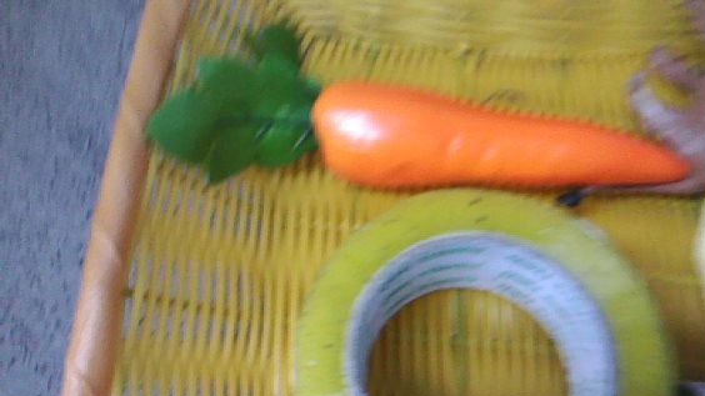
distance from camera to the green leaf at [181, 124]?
0.21 m
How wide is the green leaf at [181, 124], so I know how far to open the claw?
0.02 m
